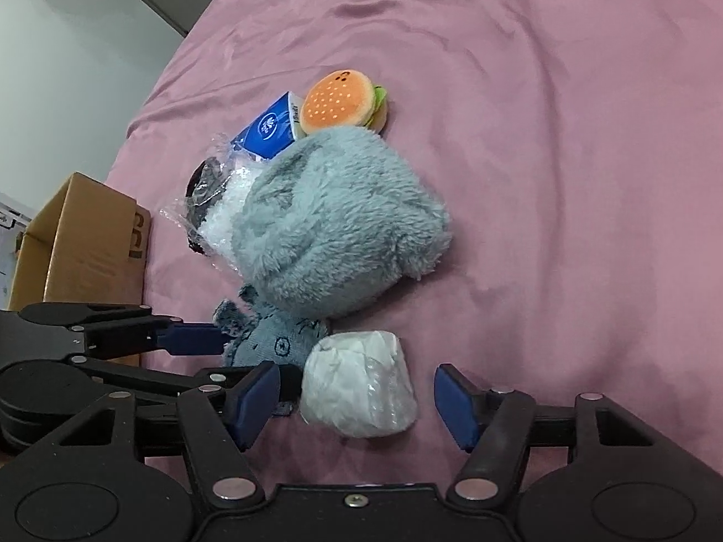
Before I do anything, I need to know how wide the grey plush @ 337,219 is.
8.4 centimetres.
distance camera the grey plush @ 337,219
15.6 centimetres.
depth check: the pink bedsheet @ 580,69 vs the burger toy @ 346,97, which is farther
The burger toy.
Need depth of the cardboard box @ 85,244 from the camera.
30.5 centimetres.
